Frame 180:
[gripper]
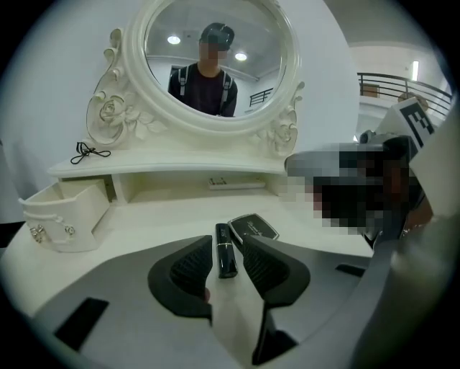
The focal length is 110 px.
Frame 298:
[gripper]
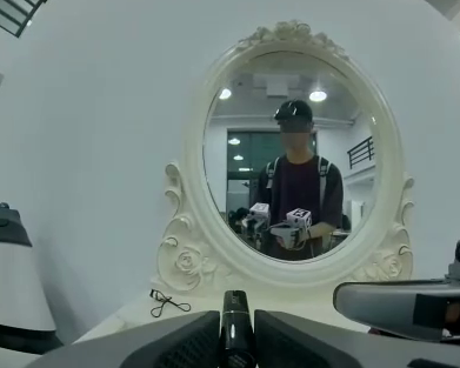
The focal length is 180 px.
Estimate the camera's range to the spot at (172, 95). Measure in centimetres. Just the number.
48.4

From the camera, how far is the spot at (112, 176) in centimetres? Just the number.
48.6

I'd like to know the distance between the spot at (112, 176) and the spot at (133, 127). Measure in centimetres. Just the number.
15.3

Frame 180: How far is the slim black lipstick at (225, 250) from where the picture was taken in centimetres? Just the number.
12.8

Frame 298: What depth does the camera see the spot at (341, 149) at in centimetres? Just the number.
42.6

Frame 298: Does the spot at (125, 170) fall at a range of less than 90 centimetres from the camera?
yep

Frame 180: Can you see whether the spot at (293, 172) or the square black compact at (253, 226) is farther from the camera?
square black compact at (253, 226)

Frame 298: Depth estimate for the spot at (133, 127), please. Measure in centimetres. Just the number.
49.4

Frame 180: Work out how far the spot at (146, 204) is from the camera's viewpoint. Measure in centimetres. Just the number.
19.1

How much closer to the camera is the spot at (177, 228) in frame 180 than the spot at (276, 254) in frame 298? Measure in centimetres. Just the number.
23.3

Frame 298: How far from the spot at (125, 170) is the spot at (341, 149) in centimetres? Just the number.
58.9

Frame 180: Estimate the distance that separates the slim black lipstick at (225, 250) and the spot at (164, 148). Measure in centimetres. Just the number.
26.2

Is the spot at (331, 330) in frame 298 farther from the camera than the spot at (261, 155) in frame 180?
nope

